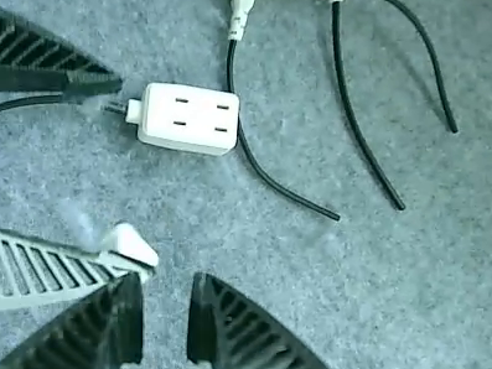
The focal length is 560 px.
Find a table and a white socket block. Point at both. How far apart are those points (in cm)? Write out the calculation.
Table: at (475, 263), depth: about 34.8 cm
White socket block: at (187, 118), depth: about 28.2 cm
Offset in the image plane: about 19.6 cm
Depth offset = 34.8 - 28.2 = 6.6 cm
Straight-line distance = sqrt(offset in the image plane^2 + depth offset^2) = sqrt(19.6^2 + 6.6^2) = 20.7 cm
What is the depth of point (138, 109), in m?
0.283
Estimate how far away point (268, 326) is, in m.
0.107
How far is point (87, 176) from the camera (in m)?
0.289
